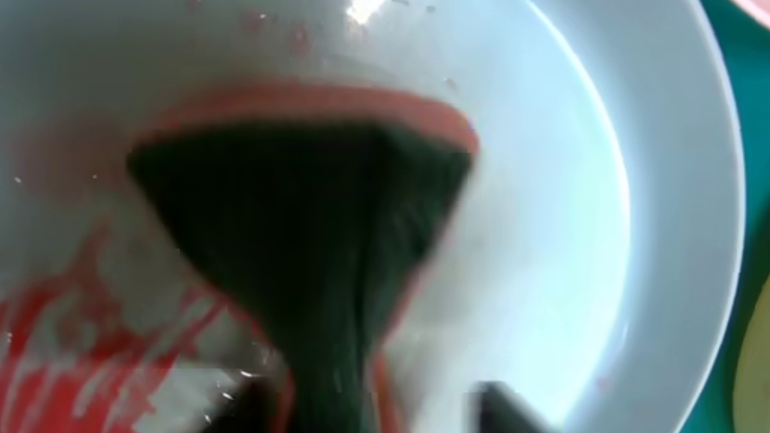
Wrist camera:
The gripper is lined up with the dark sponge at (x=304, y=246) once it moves 0.009 meters to the left and 0.039 meters up.
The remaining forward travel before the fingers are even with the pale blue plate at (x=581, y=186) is 0.026 meters.
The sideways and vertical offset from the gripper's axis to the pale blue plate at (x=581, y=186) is 0.045 meters to the right and 0.036 meters up.
